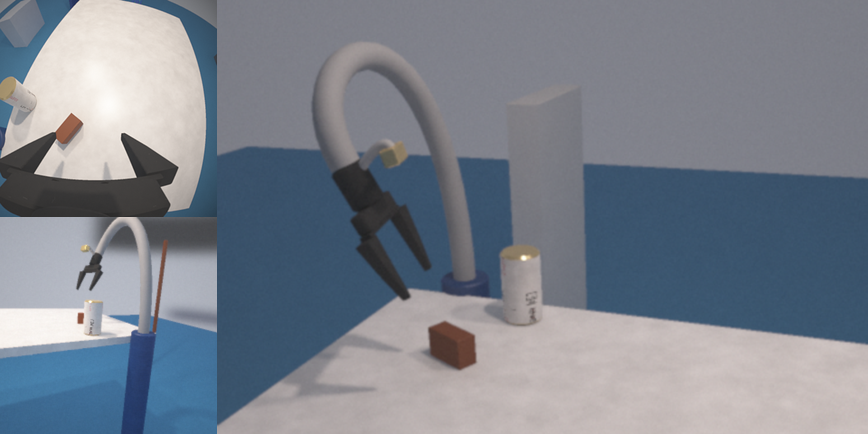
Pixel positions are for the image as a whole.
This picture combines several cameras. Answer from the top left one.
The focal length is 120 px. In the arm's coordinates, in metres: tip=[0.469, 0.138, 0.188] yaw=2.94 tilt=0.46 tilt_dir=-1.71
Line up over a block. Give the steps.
Block: pixel (68, 129)
Going straight down, the gripper lands at: (92, 139)
Offset right in the image ≈ -0.056 m
Offset up in the image ≈ 0.020 m
Image right, in the arm's axes = (cos(yaw), sin(yaw)) = (cos(2.94), sin(2.94)) = (-0.980, 0.200)
Image up, in the arm's axes = (-sin(yaw), cos(yaw)) = (-0.200, -0.980)
Move = offset right × image right + offset up × image up = -0.056 × (-0.980, 0.200) + 0.020 × (-0.200, -0.980) = (0.051, -0.031) m
Target = tip + move = (0.469, 0.138) + (0.051, -0.031) = (0.520, 0.107) m
Length of the move = √(0.051² + (-0.031)²) = 0.060 m
Already lined up (within 0.02 m)? 0.060 ≥ 0.02, so no
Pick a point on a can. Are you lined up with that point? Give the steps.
Can: pixel (16, 94)
Going straight down, the gripper lands at: (92, 139)
Offset right in the image ≈ -0.186 m
Offset up in the image ≈ 0.091 m
Image right, in the arm's axes = (cos(yaw), sin(yaw)) = (cos(2.94), sin(2.94)) = (-0.980, 0.200)
Image up, in the arm's axes = (-sin(yaw), cos(yaw)) = (-0.200, -0.980)
Move = offset right × image right + offset up × image up = -0.186 × (-0.980, 0.200) + 0.091 × (-0.200, -0.980) = (0.164, -0.126) m
Target = tip + move = (0.469, 0.138) + (0.164, -0.126) = (0.633, 0.012) m
Length of the move = √(0.164² + (-0.126)²) = 0.207 m
Lined up (within 0.02 m)? 0.207 ≥ 0.02, so no
